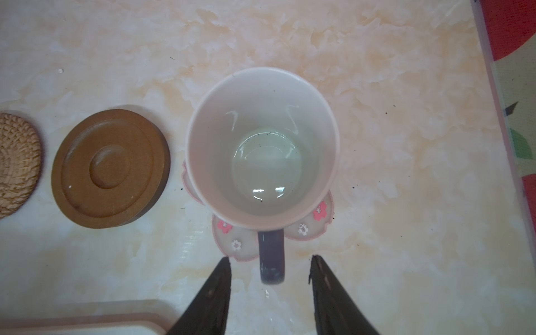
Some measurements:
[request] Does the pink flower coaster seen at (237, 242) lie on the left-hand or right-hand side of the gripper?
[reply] Left.
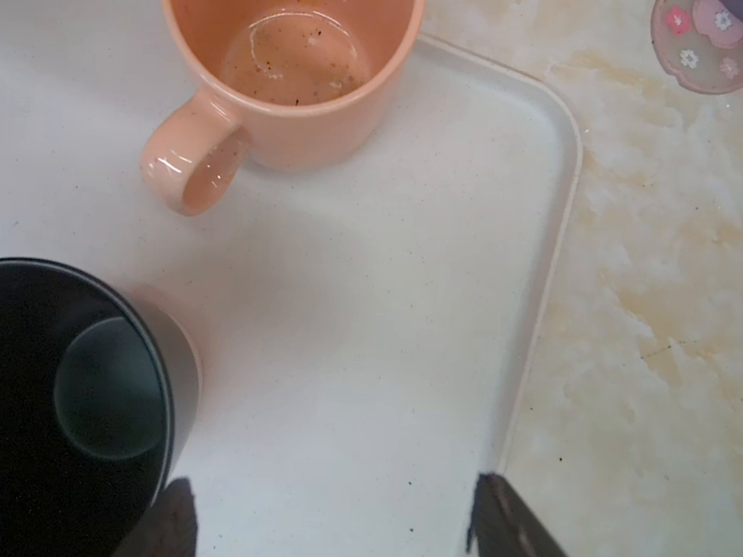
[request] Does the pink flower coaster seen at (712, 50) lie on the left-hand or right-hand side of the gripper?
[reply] Right.
